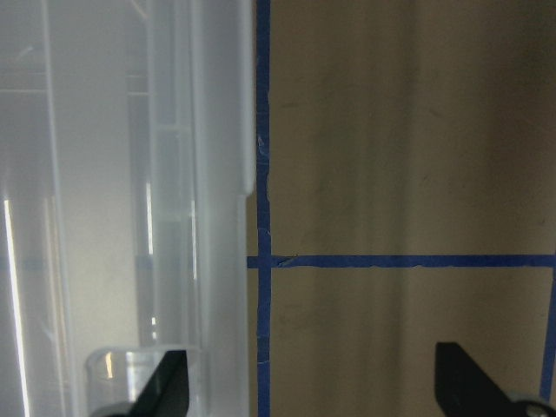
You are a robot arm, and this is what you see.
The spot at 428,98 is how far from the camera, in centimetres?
Its depth is about 30.2 centimetres.
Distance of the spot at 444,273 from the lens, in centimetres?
Estimated at 32.2 centimetres.
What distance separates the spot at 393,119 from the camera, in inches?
Depth: 12.0 inches.
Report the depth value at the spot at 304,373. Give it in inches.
Depth: 13.1 inches.
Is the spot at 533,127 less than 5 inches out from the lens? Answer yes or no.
No
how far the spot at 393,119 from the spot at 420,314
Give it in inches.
Best guess: 6.2 inches.
